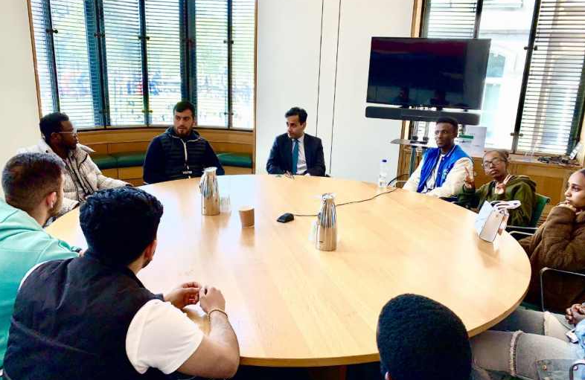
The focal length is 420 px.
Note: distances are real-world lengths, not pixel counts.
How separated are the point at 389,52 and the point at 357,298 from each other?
369 cm

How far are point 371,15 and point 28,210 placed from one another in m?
4.20

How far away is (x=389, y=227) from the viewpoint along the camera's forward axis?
90.3 inches

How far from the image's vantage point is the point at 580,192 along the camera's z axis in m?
2.05

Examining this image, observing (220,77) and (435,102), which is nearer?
(435,102)

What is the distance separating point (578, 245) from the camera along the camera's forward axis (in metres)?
1.90

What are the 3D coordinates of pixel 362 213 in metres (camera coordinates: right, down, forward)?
(0.41, 0.14, 2.51)

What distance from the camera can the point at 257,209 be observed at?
2513mm

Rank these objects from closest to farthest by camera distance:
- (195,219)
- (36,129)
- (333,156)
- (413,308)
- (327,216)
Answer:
1. (413,308)
2. (327,216)
3. (195,219)
4. (36,129)
5. (333,156)

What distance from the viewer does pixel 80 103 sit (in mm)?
5378

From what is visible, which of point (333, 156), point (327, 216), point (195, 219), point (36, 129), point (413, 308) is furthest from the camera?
point (333, 156)

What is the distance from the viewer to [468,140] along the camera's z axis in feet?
14.8

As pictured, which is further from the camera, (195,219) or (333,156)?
(333,156)

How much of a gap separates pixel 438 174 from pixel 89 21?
4559mm

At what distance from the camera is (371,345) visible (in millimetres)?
1257

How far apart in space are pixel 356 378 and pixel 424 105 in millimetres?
3333

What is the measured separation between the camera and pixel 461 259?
1.89 meters

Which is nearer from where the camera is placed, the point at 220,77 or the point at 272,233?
the point at 272,233

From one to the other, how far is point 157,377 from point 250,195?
177 cm

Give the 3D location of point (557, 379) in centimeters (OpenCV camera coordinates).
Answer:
(86, 62, 137)

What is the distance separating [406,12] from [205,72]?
2800 millimetres

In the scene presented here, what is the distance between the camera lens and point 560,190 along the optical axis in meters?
4.48

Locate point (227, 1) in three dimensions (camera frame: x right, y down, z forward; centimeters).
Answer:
(-88, -256, 574)
